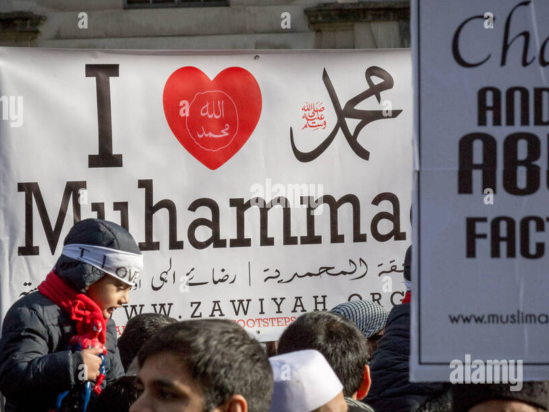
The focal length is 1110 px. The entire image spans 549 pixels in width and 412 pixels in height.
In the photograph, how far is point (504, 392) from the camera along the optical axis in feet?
9.83

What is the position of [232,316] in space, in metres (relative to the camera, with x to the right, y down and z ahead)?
(-0.20, 0.51, 5.14)

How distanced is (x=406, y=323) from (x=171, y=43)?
10544mm

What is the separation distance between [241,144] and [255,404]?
8.78 ft

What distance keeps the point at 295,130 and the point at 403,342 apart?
1.42m

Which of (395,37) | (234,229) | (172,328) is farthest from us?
(395,37)

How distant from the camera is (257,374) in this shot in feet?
9.08

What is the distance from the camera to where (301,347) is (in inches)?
154

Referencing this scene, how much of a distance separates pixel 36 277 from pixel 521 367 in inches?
103

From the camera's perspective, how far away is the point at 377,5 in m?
14.4

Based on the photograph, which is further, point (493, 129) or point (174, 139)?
point (174, 139)

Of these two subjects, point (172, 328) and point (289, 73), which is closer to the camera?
point (172, 328)

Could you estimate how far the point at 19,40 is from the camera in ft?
47.5

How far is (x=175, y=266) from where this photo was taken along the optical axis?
16.8 feet

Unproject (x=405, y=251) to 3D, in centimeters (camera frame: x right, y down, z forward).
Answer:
(63, 22, 534)

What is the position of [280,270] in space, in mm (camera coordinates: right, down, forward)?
(30, 298, 5155)

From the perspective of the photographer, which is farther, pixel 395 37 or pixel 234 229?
pixel 395 37

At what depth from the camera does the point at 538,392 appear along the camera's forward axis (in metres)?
3.04

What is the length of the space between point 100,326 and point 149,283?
40.8 inches

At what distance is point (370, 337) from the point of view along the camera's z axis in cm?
518

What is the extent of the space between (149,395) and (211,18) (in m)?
12.1

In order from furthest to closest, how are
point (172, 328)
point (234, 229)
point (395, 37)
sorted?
point (395, 37)
point (234, 229)
point (172, 328)

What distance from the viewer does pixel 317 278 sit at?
17.1 feet
